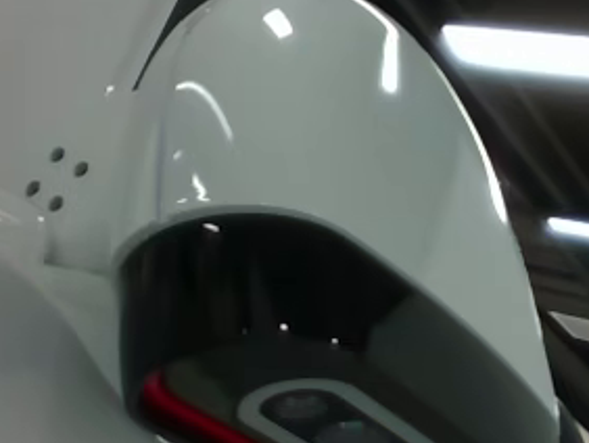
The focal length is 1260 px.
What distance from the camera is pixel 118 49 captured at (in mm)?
463

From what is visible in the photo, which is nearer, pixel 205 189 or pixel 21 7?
pixel 205 189

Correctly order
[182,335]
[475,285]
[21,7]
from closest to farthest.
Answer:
[182,335], [475,285], [21,7]

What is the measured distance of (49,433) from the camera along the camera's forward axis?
0.255m

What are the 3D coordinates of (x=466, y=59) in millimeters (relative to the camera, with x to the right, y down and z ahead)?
(505, -477, 3712)

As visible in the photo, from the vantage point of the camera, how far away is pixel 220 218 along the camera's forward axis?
0.761 feet

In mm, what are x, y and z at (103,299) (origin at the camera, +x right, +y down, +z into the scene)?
(-41, 17, 282)

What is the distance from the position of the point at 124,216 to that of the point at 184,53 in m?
0.039

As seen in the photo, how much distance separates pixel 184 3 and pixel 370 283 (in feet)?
0.880

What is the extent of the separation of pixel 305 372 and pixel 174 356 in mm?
26

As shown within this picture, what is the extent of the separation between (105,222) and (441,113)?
0.274ft

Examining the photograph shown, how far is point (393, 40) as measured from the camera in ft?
0.976

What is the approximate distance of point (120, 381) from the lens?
0.238 m

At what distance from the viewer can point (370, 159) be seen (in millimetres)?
263

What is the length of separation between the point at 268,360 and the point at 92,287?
7.1 cm

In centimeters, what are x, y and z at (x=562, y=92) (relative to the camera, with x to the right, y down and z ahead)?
(79.2, -38.2, 370.7)

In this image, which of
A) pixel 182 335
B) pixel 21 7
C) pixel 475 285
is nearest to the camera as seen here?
pixel 182 335

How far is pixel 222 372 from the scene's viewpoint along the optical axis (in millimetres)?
235

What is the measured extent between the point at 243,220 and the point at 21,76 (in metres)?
0.220

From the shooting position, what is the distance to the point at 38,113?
1.442 feet

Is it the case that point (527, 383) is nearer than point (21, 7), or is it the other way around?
point (527, 383)

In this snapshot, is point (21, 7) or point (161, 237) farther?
point (21, 7)

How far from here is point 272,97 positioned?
255 millimetres
